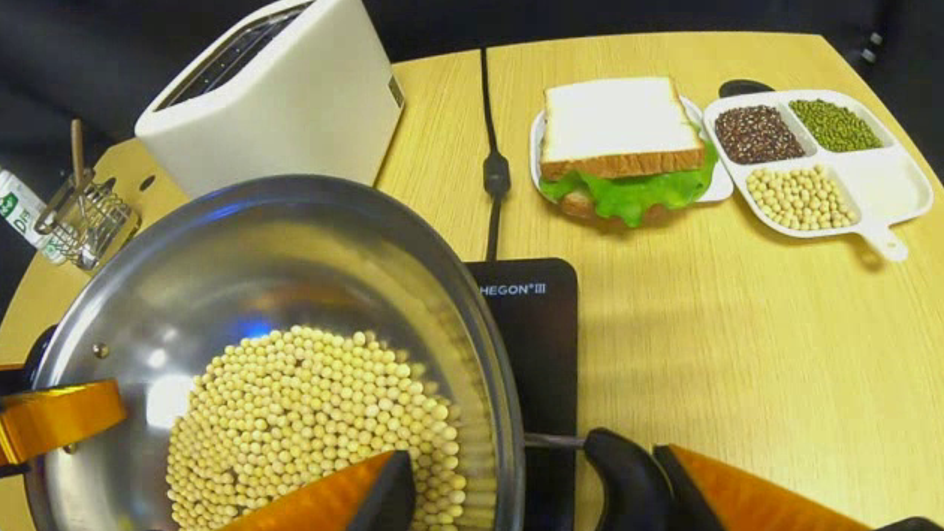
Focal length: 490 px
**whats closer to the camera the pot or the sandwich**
pot

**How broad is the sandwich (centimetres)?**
10.9

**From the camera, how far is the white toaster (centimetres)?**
26.0

